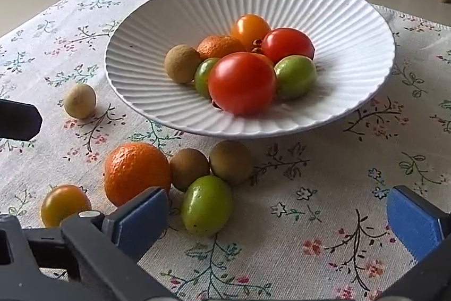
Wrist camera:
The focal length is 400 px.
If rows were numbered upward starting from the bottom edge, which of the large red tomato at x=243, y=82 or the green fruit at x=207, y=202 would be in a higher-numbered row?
The large red tomato.
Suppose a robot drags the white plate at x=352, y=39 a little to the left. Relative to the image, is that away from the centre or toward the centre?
Toward the centre.
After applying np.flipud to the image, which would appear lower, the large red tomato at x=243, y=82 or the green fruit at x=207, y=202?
The large red tomato.
